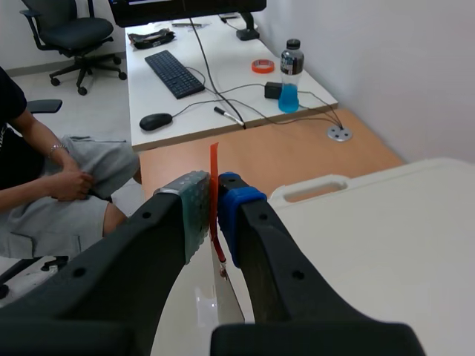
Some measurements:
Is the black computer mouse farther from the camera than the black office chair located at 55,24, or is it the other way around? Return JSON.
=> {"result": "black office chair"}
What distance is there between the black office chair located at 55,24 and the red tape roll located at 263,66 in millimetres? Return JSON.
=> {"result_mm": 2218}
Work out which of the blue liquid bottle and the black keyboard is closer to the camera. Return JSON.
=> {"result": "blue liquid bottle"}
